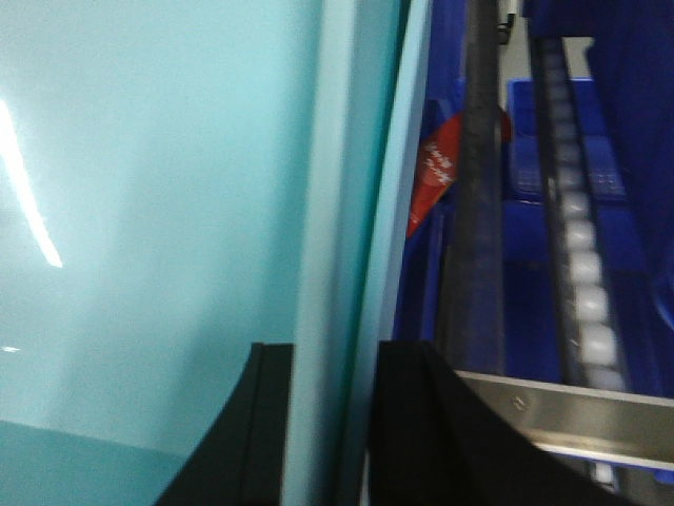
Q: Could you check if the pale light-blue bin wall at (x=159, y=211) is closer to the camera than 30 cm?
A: yes
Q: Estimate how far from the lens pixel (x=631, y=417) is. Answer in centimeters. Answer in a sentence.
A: The camera is 32 cm from pixel (x=631, y=417).
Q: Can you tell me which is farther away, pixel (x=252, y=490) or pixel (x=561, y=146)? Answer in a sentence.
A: I'd go with pixel (x=561, y=146).
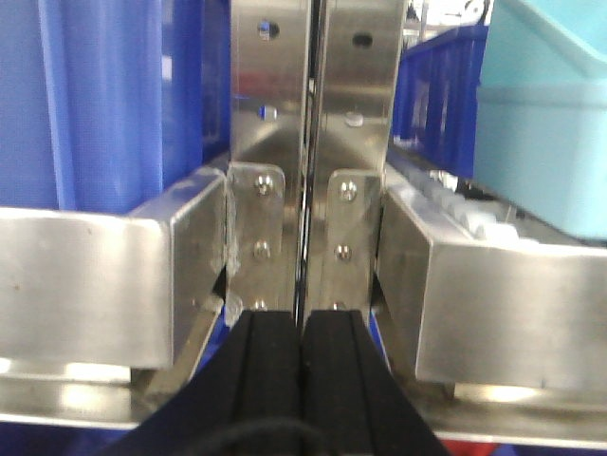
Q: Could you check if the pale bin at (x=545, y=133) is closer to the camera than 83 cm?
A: yes
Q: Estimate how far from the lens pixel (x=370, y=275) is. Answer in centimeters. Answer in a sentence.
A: The camera is 35 cm from pixel (x=370, y=275).
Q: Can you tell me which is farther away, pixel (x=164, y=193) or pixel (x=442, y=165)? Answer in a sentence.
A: I'd go with pixel (x=442, y=165).
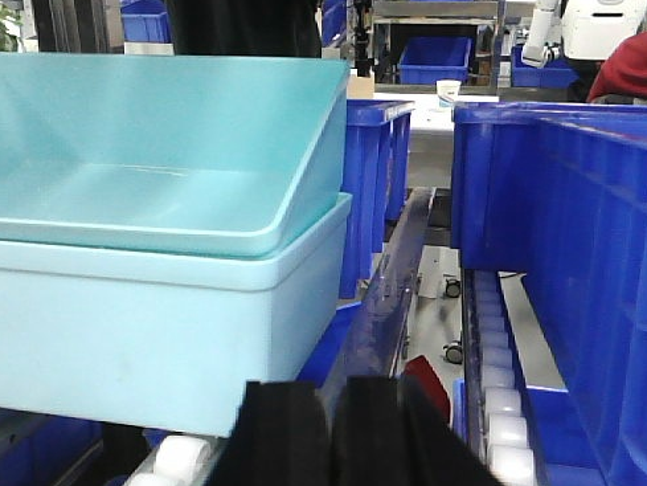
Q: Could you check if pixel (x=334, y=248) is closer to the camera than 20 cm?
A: no
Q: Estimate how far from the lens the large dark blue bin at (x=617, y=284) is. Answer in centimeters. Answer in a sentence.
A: The camera is 34 cm from the large dark blue bin at (x=617, y=284).
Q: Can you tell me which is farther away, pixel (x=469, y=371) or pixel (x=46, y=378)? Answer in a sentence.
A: I'd go with pixel (x=469, y=371).
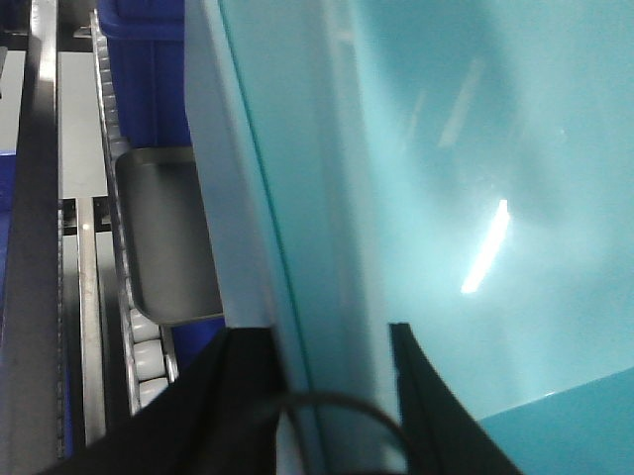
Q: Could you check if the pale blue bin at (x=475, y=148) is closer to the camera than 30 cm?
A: yes
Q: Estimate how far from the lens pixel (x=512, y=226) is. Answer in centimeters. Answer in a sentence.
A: The camera is 23 cm from pixel (x=512, y=226).
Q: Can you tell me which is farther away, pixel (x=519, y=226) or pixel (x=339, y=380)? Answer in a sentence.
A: I'd go with pixel (x=519, y=226).
